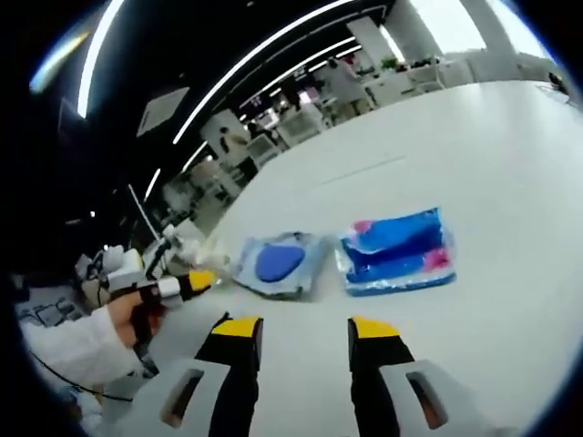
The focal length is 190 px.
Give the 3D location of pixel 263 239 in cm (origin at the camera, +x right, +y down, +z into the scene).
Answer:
(-8.1, 2.7, 40.6)

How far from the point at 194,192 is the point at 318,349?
5.578 m

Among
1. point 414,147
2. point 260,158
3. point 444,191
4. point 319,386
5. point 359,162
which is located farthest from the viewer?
point 260,158

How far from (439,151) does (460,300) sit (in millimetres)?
304

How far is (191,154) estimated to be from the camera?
432.5 centimetres

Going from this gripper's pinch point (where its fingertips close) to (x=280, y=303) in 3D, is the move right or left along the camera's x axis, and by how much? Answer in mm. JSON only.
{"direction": "left", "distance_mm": 43}

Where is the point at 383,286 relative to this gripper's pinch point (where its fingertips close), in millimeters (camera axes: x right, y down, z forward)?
(78, 9, 64)

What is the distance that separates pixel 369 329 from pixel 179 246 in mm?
400

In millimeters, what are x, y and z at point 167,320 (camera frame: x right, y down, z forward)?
(-425, 293, 448)

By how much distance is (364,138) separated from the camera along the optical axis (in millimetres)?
548

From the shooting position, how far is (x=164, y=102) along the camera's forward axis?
1956mm

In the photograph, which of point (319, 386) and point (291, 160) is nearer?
point (319, 386)

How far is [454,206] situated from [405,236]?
0.099m

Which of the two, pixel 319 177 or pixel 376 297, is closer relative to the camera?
pixel 376 297

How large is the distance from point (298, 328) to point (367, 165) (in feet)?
1.218

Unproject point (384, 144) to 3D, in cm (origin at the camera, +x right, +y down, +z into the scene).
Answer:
(22.0, -22.1, 44.4)

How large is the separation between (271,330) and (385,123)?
68.8 centimetres

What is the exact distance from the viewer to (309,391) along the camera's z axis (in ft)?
0.483

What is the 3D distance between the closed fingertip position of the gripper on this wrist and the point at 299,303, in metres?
0.131

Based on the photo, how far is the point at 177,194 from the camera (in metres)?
4.518

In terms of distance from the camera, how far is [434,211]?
208mm

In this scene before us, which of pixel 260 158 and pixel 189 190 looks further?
pixel 189 190

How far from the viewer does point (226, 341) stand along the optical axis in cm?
7.1

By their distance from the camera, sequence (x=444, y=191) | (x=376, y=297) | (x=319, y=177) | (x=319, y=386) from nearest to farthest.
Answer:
(x=319, y=386)
(x=376, y=297)
(x=444, y=191)
(x=319, y=177)

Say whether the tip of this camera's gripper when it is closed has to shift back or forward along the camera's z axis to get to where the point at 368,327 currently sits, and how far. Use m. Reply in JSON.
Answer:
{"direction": "back", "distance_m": 0.041}

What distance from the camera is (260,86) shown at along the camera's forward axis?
4085 mm

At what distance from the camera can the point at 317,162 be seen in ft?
2.021
